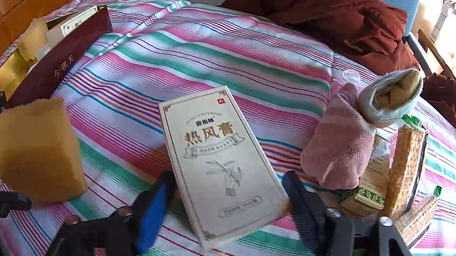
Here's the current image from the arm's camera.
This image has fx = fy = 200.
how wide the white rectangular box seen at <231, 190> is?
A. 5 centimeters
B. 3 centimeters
A. 5 centimeters
